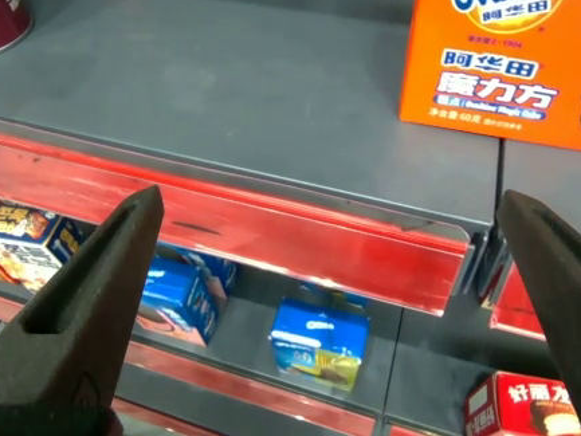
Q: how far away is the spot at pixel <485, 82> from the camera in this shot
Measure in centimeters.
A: 19.3 centimeters, roughly.
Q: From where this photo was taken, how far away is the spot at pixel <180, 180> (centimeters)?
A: I'd estimate 21.9 centimeters.
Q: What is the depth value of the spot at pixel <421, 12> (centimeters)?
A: That's 17.8 centimeters.
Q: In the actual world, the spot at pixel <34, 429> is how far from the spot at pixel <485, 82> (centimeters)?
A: That's roughly 20.1 centimeters.
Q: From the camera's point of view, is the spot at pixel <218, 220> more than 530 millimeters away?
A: Nope.
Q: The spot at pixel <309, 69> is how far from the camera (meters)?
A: I'd say 0.253 meters.
